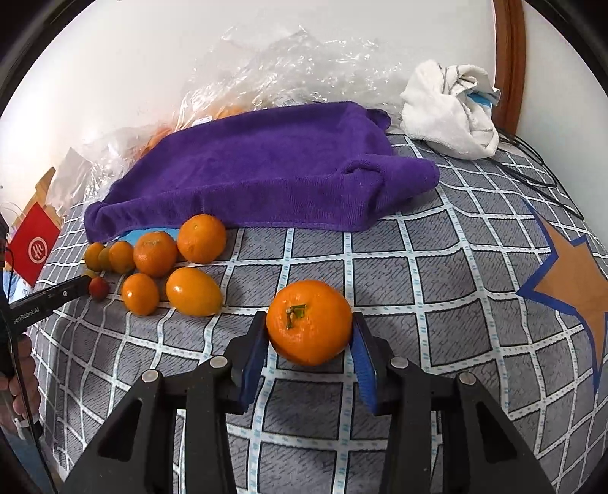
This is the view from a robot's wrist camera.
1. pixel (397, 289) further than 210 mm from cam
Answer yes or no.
No
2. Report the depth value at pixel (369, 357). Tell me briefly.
79 mm or so.
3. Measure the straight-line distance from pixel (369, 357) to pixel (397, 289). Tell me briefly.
About 66 mm, straight-line.
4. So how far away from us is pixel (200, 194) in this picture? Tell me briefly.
174 mm from the camera.
